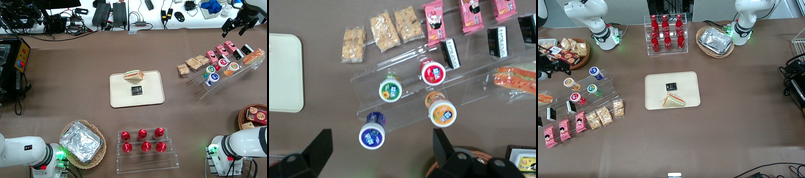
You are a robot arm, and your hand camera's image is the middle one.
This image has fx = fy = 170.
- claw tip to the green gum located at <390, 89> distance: 25 centimetres
